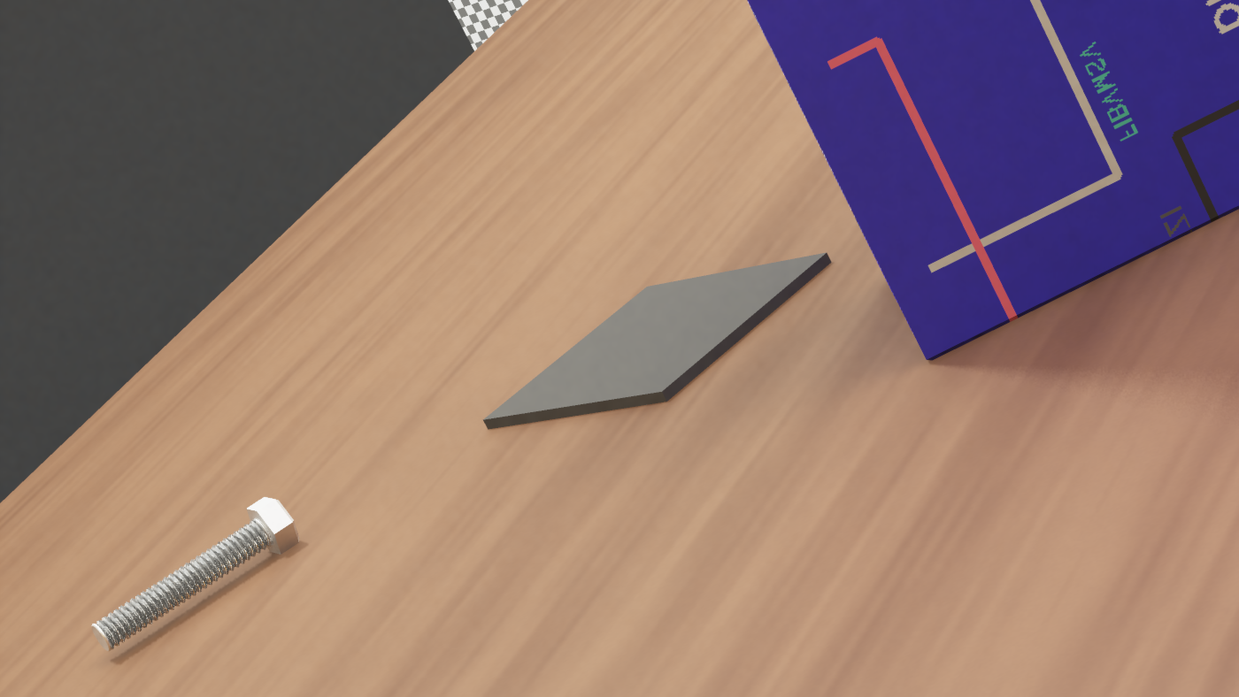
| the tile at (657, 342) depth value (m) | 0.709 |
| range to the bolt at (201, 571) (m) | 0.701 |
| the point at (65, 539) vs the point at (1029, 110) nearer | point at (1029, 110) |
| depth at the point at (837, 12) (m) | 0.614 |
